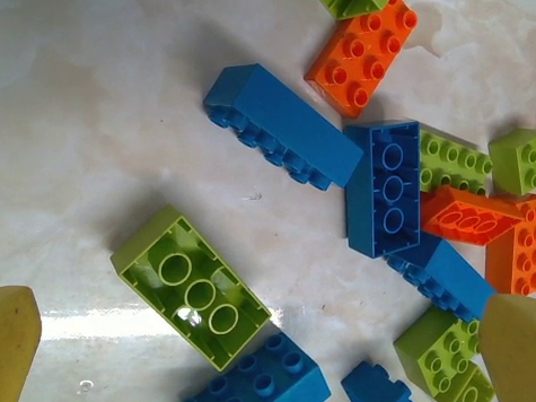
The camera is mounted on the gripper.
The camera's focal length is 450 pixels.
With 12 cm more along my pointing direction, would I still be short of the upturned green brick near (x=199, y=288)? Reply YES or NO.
NO
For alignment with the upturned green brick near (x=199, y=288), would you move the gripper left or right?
Left, judging by the image.
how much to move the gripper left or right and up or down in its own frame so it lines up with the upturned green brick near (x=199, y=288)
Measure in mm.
The gripper should go 25 mm to the left and 57 mm down.
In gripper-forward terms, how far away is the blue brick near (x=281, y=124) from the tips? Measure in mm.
Estimated 90 mm.
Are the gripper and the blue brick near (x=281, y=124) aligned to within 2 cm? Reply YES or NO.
YES
